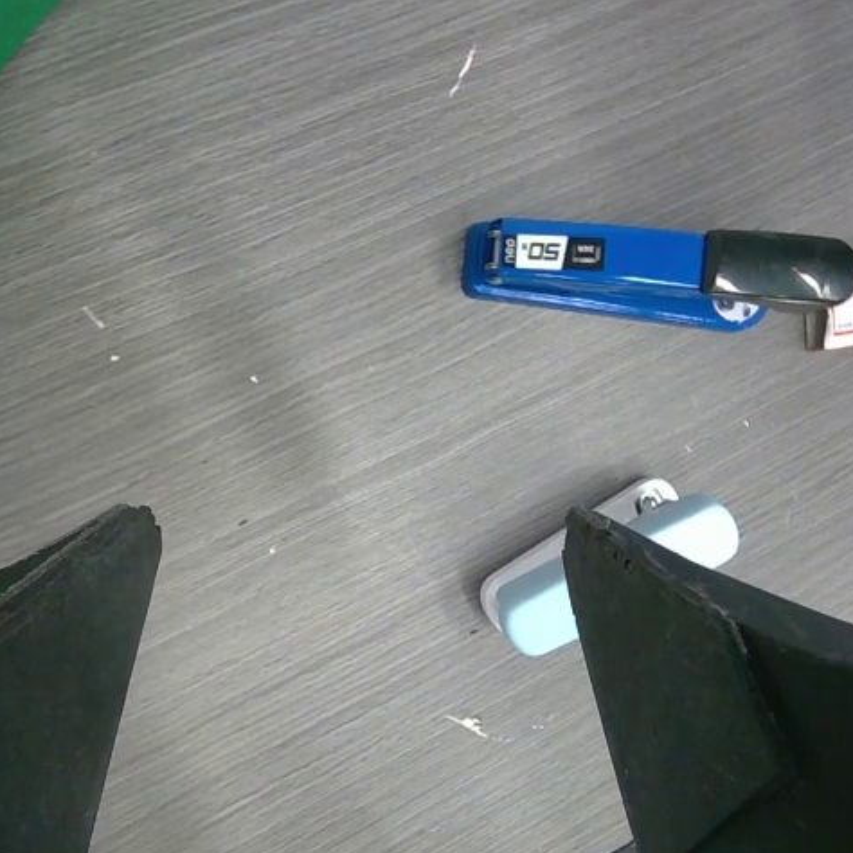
### what's the side-to-side gap from the fingers to the stapler at pixel (717,281)
(A) 138 mm right
(B) 138 mm left
(A)

### How far forward, along the gripper's axis, is the stapler at pixel (717,281) from the tips of the jaws?
(A) 243 mm
(B) 137 mm
(B)

